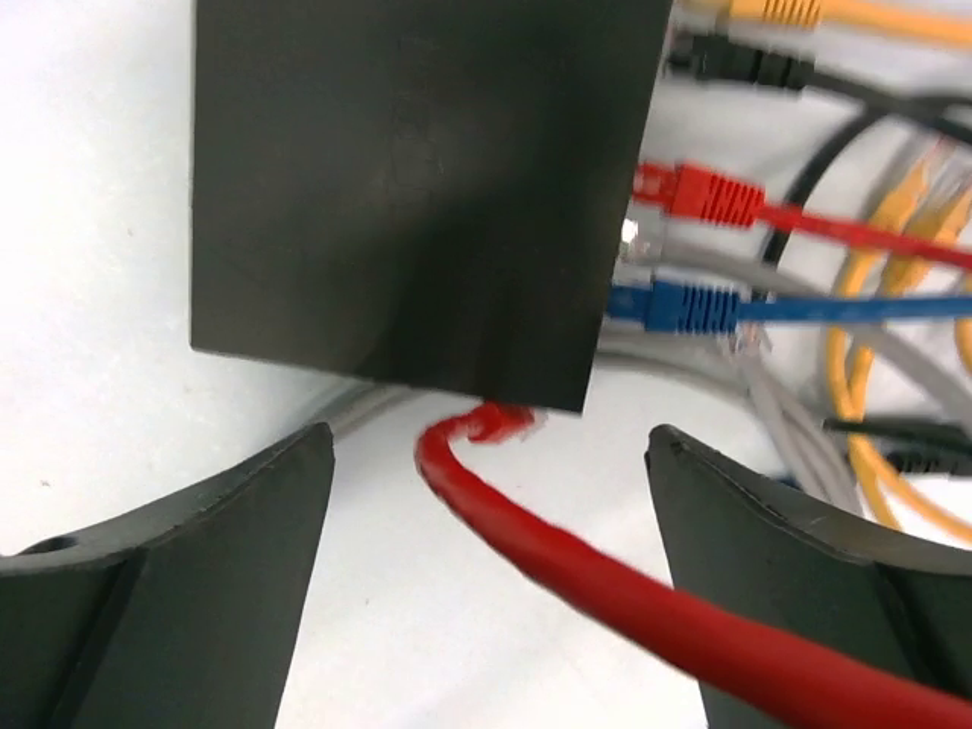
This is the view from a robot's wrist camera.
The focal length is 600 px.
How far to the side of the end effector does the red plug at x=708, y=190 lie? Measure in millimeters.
The arm's lateral step to align the jaws with the red plug at x=708, y=190 is 54 mm to the right.
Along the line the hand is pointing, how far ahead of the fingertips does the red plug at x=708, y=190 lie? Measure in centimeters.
Along the tool axis, the red plug at x=708, y=190 sits beyond the tool tip by 4.5 cm.
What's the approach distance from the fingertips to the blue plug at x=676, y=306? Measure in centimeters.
Projected onto the approach axis, the distance from the fingertips to the blue plug at x=676, y=306 comes to 2.5 cm.
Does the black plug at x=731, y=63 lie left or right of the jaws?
To center on the black plug at x=731, y=63, the arm must translate right.
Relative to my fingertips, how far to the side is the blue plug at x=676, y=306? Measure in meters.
The left-right offset of the blue plug at x=676, y=306 with respect to the end effector is 0.048 m to the right.
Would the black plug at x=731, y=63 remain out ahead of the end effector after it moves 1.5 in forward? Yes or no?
yes
